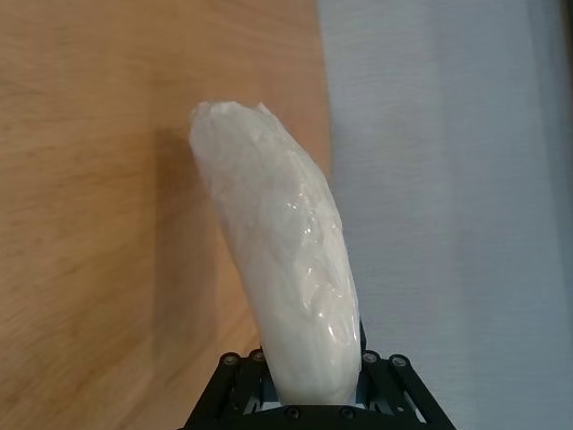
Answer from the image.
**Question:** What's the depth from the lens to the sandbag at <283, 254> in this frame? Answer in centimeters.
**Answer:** 14.1cm, roughly.

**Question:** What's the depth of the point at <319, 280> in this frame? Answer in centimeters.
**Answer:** 14.0cm, roughly.

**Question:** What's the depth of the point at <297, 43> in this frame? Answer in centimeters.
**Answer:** 39.9cm, roughly.

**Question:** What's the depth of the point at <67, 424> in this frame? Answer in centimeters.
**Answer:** 12.7cm, roughly.

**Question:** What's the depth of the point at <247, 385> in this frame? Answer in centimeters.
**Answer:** 12.9cm, roughly.

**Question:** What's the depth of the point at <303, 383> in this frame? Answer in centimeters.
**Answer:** 13.2cm, roughly.

